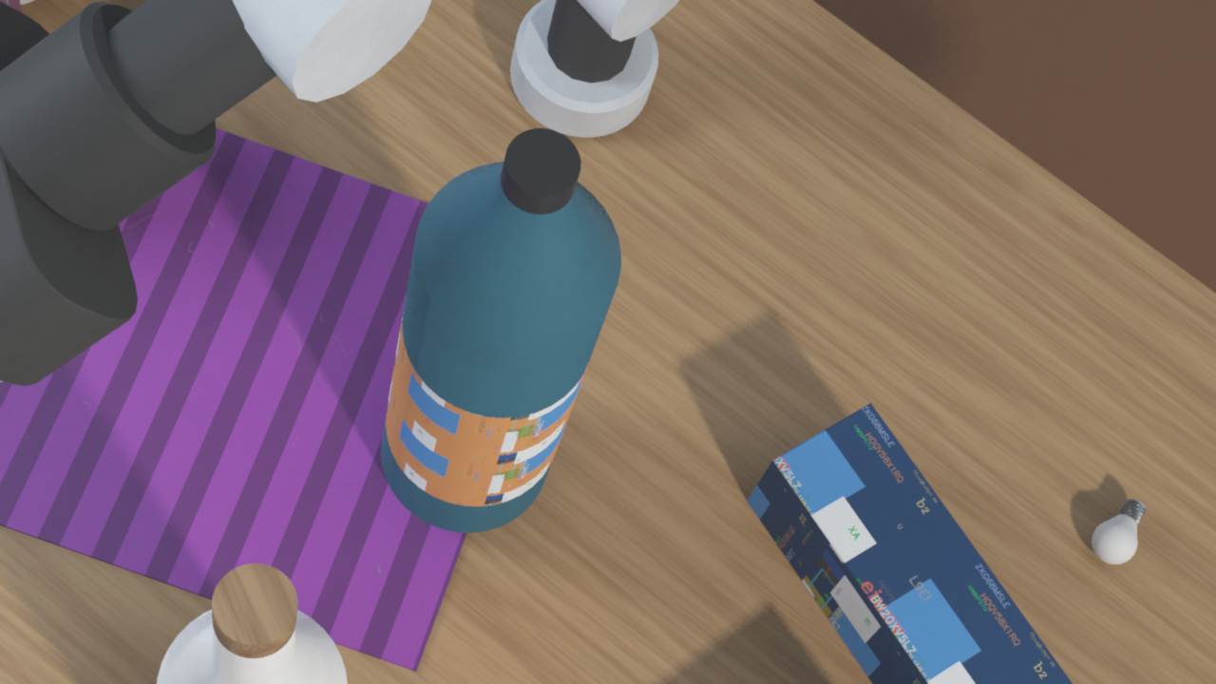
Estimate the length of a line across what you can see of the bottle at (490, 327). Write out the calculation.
Actual size ≈ 8.5 cm
Edges: (406, 296), (588, 363)
Apparent size = √((588 - 406)² + (363 - 296)²) = 194 px
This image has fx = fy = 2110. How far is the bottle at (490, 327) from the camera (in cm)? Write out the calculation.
Distance from the camera = focal length · actual size / apparent size = 2110 · 8.5 / 194 = 92.4 cm
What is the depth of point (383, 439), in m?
1.079
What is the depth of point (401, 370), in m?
0.975
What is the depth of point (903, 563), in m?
1.053
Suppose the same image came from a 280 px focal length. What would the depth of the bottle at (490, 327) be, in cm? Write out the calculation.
Distance from the camera = focal length · actual size / apparent size = 280 · 8.5 / 194 = 12.3 cm
